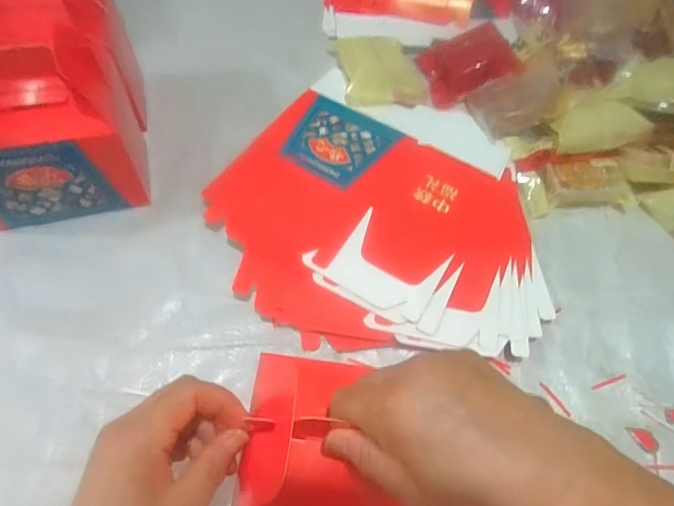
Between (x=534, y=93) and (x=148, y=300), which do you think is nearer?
(x=148, y=300)

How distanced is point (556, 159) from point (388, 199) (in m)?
0.21

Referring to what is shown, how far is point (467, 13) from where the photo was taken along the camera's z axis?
663 mm

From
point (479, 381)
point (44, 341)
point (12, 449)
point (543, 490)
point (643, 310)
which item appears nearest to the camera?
point (543, 490)

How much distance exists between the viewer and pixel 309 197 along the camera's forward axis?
1.631 ft

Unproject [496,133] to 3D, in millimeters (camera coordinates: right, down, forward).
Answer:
(197, -148, 568)

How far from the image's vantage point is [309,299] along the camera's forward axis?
451 millimetres

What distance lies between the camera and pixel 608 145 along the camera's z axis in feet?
1.73

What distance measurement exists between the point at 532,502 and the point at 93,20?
526 mm

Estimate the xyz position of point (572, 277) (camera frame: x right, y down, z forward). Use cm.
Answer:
(26.0, 2.8, 50.4)

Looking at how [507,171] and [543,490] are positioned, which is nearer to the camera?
[543,490]

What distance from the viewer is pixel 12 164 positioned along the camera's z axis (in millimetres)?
405

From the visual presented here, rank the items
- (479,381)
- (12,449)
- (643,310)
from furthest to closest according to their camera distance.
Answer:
(643,310)
(12,449)
(479,381)

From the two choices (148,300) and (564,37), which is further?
(564,37)

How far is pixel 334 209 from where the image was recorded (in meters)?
0.49

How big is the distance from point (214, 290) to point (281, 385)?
18.7cm

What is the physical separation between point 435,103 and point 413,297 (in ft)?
0.95

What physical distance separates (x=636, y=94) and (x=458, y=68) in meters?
0.21

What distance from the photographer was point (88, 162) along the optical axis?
0.43 m

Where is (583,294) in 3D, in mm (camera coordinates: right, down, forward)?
(266, 45, 494)

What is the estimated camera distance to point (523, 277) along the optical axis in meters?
0.48

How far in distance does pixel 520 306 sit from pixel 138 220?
0.41 m

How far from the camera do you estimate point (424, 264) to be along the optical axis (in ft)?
1.54
